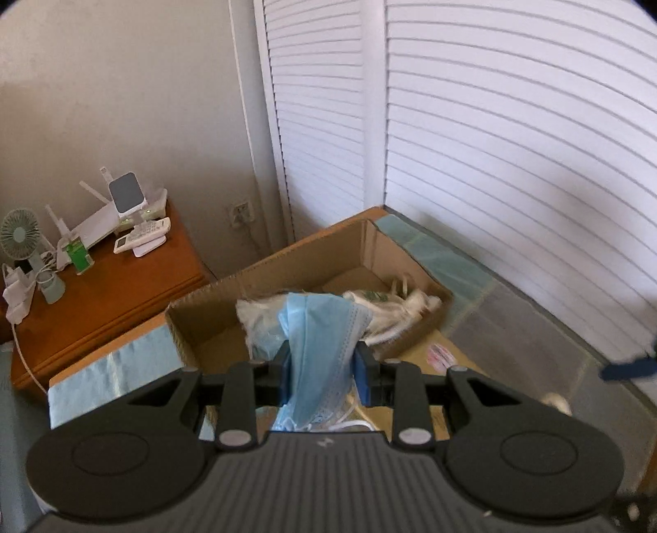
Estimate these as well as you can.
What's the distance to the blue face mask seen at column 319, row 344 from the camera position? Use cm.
12.4

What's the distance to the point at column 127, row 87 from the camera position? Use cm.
52.0

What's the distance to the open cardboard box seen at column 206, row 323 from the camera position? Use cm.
28.6

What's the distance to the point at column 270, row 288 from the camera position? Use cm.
30.7

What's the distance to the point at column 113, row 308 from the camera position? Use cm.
43.2

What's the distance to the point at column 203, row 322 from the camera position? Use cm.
28.3

